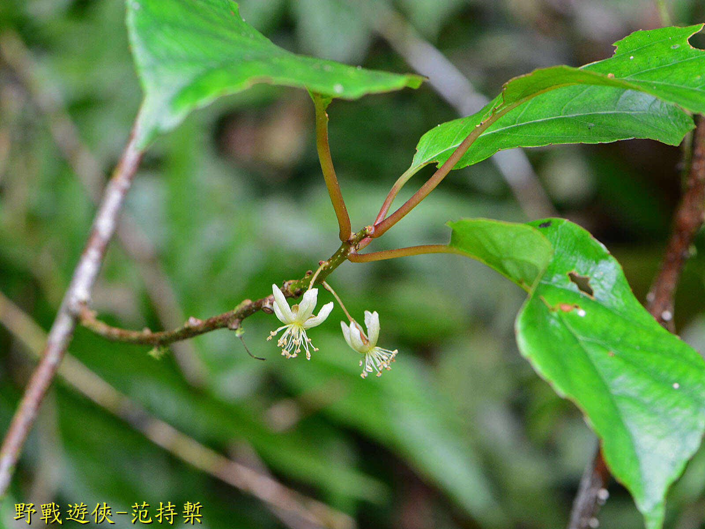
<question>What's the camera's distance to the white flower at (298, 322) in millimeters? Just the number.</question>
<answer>156</answer>
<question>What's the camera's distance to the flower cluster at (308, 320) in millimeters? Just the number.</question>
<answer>157</answer>
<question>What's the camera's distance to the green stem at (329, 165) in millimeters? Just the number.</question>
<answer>144</answer>
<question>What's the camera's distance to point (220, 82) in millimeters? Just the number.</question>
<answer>114</answer>
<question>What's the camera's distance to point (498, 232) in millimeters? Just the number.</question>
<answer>136</answer>
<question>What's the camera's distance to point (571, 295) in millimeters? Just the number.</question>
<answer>139</answer>
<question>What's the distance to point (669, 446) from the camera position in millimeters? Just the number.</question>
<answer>120</answer>
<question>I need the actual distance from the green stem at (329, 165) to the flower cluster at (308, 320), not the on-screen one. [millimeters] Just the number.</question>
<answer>32</answer>
